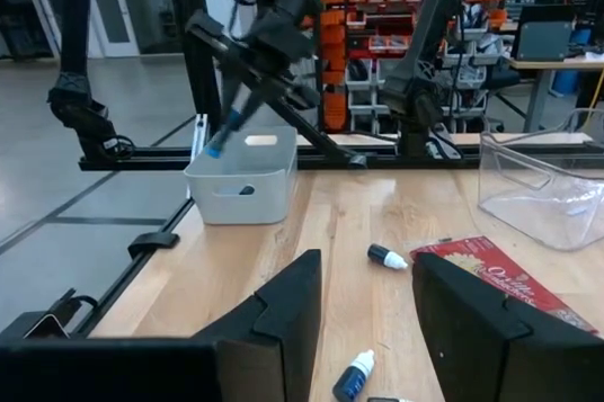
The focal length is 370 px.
Q: To get the red food packet @ (472, 253) more centred, should the arm rotate the camera a bit left?
A: no
Q: If the white cap @ (363, 362) should be pushed toward the red food packet @ (472, 253), do the fingers go on its left or right side in the camera image?
A: left
